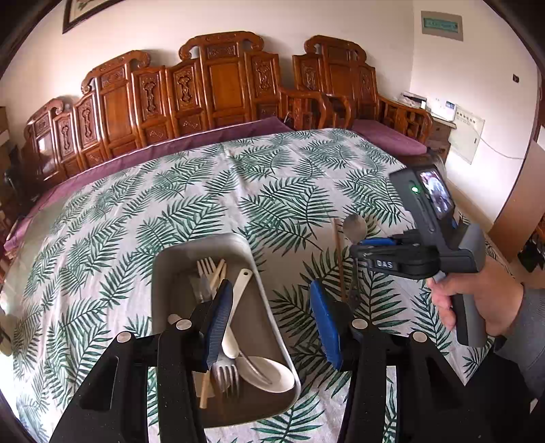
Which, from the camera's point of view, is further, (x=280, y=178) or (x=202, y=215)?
(x=280, y=178)

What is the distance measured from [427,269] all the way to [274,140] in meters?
0.60

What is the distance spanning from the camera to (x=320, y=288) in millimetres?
105

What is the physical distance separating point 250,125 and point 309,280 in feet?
3.51

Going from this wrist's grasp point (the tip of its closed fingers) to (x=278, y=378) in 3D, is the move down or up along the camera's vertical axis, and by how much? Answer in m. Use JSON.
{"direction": "down", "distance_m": 0.105}

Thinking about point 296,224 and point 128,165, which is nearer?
point 296,224

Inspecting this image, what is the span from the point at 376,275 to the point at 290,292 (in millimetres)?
128

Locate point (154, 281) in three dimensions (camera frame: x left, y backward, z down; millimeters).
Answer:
(135, -208, 57)

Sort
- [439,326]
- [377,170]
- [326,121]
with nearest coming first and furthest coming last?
[439,326]
[377,170]
[326,121]

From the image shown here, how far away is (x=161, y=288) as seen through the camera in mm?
221

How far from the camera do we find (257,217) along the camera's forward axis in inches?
14.32

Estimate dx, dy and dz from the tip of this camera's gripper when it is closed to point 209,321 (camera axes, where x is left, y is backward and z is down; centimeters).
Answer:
(2.6, 5.1, 0.3)

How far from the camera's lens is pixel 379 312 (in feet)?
0.76

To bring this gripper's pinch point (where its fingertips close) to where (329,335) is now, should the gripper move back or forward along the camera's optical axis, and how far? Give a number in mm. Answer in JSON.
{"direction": "back", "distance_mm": 55}

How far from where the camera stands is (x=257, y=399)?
0.15 m

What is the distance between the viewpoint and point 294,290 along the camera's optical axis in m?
0.26

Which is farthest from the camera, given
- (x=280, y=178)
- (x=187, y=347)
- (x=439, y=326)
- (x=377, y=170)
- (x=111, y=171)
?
(x=111, y=171)

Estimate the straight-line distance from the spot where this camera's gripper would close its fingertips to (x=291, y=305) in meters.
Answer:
0.13

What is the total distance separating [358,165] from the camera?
1.673ft

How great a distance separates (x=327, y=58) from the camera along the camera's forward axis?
1054 millimetres

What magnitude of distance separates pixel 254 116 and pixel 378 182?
1016 mm

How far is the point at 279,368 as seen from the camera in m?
0.17

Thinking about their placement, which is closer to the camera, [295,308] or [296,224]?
[295,308]

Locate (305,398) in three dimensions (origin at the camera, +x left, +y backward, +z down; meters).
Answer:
(-0.034, -0.164, 0.171)

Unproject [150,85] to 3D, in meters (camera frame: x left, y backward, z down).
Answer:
(0.739, -0.874, -0.884)

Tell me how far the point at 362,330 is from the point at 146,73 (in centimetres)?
148.0

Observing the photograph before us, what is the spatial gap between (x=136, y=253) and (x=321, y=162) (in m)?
0.47
